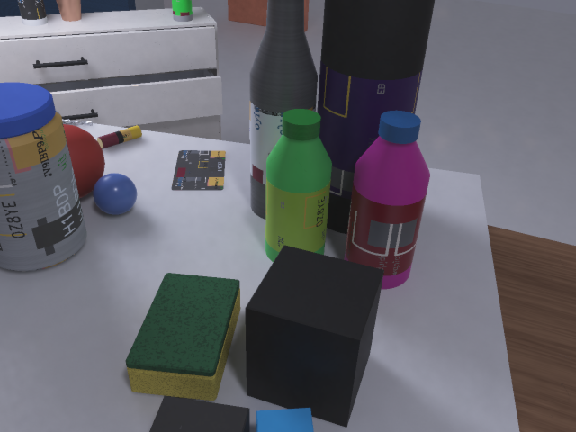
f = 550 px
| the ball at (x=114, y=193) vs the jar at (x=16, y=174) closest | the jar |
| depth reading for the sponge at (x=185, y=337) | 15 inches |
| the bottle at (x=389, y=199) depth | 16 inches |
